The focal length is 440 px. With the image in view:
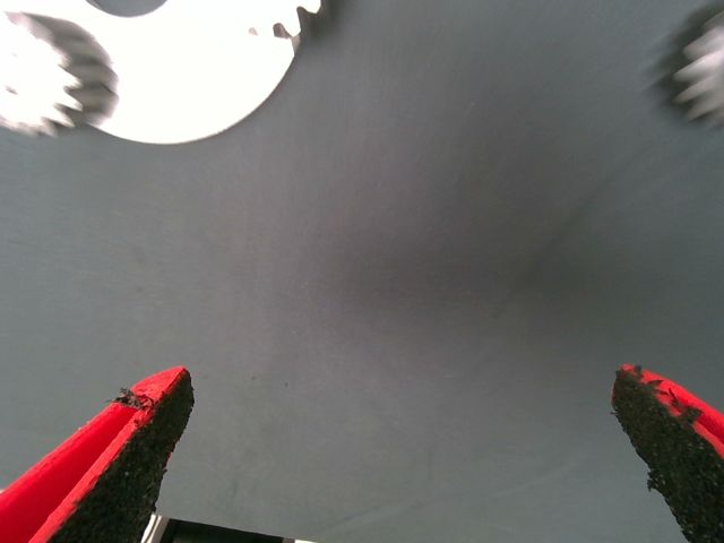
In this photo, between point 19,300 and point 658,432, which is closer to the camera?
point 658,432

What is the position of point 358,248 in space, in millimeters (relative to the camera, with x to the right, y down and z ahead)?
(-5, -8, 208)

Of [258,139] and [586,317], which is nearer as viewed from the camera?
[258,139]

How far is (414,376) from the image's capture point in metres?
0.242

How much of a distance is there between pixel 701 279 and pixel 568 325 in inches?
2.49

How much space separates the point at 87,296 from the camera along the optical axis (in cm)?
22.4

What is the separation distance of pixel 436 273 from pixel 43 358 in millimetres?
225

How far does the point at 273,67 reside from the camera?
0.171m

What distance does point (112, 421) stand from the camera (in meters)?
0.076

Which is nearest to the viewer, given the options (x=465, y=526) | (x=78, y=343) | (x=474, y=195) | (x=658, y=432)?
(x=658, y=432)

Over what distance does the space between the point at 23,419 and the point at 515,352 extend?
29.5 cm

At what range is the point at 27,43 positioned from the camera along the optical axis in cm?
14.4

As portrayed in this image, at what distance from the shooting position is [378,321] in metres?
0.226

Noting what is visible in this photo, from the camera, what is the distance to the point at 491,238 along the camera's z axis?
0.202 meters

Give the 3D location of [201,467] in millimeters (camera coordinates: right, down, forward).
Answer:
(-108, 131, 279)

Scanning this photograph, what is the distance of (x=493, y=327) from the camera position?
0.223m

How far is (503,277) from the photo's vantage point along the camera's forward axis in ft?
0.692

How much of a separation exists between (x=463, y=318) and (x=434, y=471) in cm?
11.4

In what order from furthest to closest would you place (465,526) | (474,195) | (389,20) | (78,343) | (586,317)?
(465,526) > (78,343) > (586,317) > (474,195) > (389,20)

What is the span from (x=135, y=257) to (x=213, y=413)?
10.5 centimetres

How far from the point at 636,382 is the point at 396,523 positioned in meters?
0.256

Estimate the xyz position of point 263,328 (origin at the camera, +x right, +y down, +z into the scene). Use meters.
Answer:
(-0.056, 0.033, 0.230)

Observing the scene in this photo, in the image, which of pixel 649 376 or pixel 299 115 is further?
pixel 299 115
